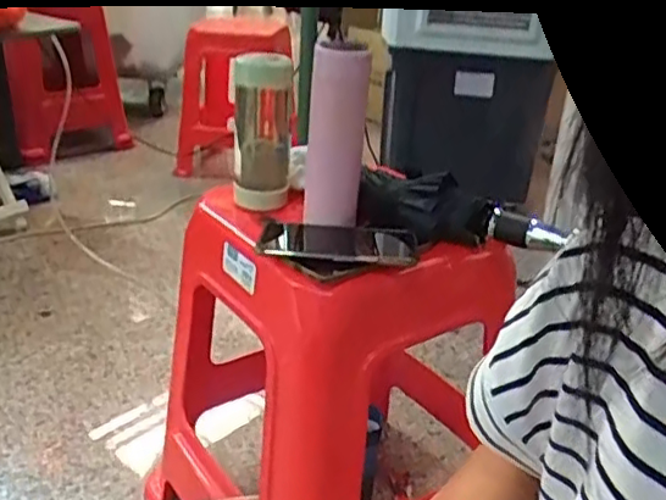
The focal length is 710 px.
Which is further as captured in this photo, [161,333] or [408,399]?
[161,333]

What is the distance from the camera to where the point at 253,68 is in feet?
2.40

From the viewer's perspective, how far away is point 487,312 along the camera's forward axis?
797 millimetres

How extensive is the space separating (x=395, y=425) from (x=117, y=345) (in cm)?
55.0

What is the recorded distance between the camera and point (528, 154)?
5.612 feet

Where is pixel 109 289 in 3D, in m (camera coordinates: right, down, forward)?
(-0.476, 0.084, 1.506)

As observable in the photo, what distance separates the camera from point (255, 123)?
74.9 cm

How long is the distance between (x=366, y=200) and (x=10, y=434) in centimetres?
73.8

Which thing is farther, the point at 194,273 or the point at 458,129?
the point at 458,129

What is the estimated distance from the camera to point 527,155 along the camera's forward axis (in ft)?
5.62

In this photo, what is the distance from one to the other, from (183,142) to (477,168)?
0.74m

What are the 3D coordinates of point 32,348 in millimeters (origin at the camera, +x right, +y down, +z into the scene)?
(-555, 181, 1308)

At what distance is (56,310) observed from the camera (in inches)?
55.83

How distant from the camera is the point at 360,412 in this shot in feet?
2.36

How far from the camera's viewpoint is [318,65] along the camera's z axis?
0.67 metres

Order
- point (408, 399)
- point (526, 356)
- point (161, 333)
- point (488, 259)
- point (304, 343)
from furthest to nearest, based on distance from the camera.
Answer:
1. point (161, 333)
2. point (408, 399)
3. point (488, 259)
4. point (304, 343)
5. point (526, 356)

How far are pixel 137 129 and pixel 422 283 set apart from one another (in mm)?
1537

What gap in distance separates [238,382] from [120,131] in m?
1.15

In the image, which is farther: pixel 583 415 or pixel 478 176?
pixel 478 176

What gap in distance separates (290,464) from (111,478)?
0.48 m

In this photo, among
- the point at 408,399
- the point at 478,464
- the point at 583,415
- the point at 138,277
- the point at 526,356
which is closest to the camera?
the point at 583,415

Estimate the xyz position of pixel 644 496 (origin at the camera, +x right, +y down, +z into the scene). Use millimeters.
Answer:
(112, 89, 254)

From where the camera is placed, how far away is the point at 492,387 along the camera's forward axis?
35.4 centimetres
